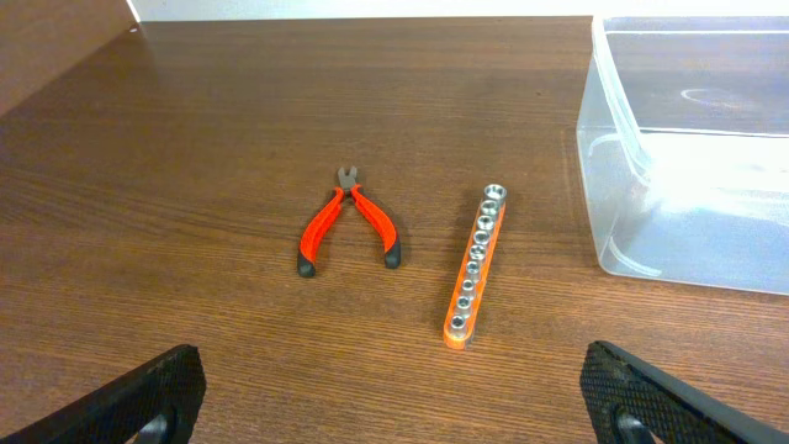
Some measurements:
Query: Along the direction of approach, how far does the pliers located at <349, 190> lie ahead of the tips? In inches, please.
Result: I'd say 9.0 in.
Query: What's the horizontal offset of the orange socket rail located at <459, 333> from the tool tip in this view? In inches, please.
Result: 1.4 in right, approximately.
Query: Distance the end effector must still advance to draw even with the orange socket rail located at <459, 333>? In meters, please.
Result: Still 0.107 m.
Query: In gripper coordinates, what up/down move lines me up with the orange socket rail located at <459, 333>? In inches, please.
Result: It's 3.3 in down.
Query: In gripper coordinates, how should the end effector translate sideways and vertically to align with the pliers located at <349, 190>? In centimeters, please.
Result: It's 3.7 cm left and 4.6 cm down.
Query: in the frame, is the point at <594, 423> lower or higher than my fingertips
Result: In the frame, the point at <594, 423> appears lower than the fingertips.
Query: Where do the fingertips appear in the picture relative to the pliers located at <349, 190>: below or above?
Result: The fingertips appear below the pliers located at <349, 190> in the picture.
